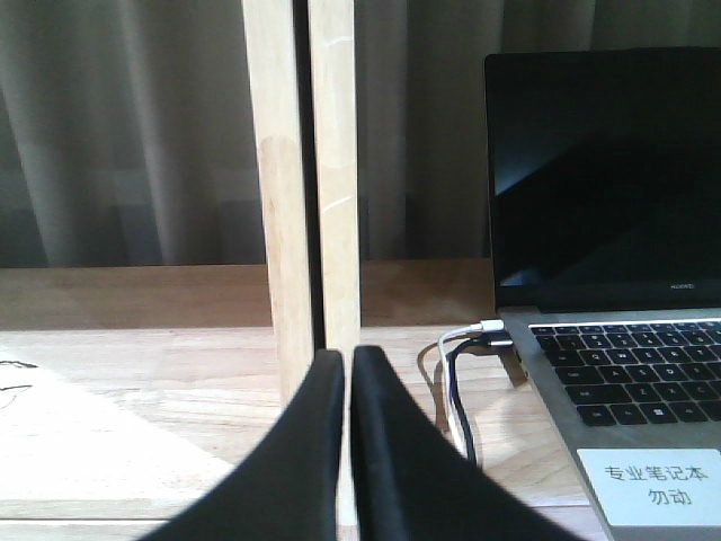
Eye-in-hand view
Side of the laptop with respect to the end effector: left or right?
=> Right.
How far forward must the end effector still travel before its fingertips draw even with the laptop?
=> About 14.4 in.
